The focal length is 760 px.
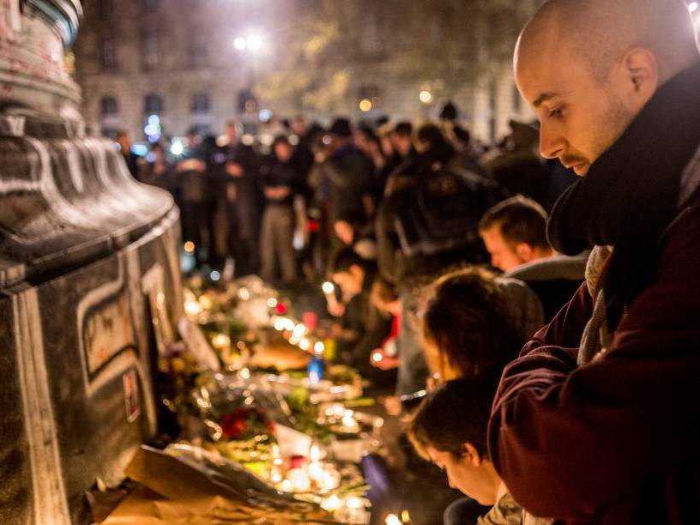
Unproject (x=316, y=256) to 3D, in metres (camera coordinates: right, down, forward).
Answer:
(-0.50, -0.10, 11.31)

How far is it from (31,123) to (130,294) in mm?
874

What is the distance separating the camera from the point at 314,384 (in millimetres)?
5422

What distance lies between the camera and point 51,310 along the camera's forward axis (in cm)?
267

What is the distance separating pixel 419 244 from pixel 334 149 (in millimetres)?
4734

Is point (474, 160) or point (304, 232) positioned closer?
point (474, 160)

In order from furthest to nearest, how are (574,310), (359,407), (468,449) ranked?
(359,407) → (468,449) → (574,310)

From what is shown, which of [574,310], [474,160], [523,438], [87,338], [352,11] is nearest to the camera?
[523,438]

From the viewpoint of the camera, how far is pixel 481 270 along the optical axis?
3.22 m

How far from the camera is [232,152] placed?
40.6 ft

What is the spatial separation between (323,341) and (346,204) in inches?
131

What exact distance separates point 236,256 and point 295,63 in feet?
102

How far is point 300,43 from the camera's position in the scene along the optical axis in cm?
4081

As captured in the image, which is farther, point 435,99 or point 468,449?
point 435,99

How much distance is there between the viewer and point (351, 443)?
14.8 ft

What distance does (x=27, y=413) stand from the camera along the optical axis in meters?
2.54

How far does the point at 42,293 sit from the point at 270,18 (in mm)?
47373

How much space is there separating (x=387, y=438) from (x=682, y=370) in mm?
3277

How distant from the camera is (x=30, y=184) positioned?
3.13m

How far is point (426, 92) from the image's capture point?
4316cm

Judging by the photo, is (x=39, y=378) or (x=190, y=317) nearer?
(x=39, y=378)

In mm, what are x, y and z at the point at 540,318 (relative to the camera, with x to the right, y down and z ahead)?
(768, 226, 3077)

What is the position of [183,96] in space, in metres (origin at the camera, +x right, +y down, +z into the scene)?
(-11.68, -11.62, 53.52)
